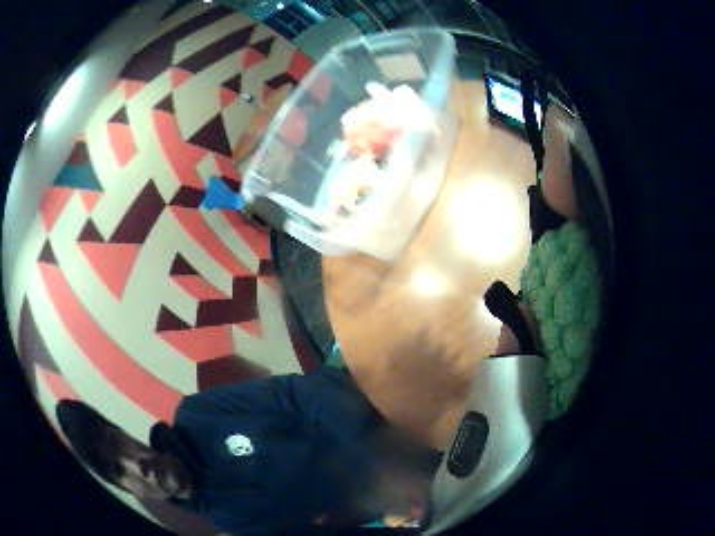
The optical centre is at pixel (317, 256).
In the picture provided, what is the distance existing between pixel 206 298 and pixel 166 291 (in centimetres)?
32.8

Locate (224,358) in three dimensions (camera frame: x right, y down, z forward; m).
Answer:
(-0.646, 0.713, 1.001)

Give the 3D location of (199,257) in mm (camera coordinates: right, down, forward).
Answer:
(-1085, 14, 1410)

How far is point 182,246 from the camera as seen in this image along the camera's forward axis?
4.318 feet

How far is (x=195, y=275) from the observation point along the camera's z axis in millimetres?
1272

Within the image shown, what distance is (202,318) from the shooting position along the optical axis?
3.577 feet

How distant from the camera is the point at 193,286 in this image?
1.196 meters

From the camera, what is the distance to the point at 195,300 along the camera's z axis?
114.1 centimetres

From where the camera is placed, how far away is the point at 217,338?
3.524 ft

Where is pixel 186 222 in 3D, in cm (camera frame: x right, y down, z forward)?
(-133.0, -34.9, 147.8)

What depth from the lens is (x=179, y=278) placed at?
114.2 centimetres

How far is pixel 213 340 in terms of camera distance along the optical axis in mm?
1036

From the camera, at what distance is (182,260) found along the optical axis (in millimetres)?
1248
